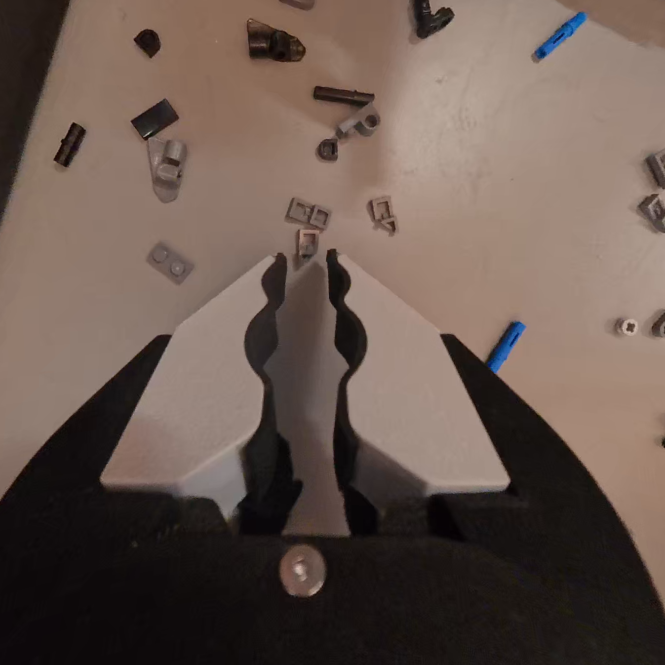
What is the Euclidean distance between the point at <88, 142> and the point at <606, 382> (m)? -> It's about 0.240 metres.
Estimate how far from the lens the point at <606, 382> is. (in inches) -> The point at <606, 382> sits about 7.5 inches away.
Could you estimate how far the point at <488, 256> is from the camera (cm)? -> 17.3 centimetres, roughly.
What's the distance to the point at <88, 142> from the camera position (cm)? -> The point at <88, 142> sits about 13.8 centimetres away.
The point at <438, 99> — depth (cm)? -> I'd estimate 16.0 centimetres.
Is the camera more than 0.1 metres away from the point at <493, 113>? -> Yes
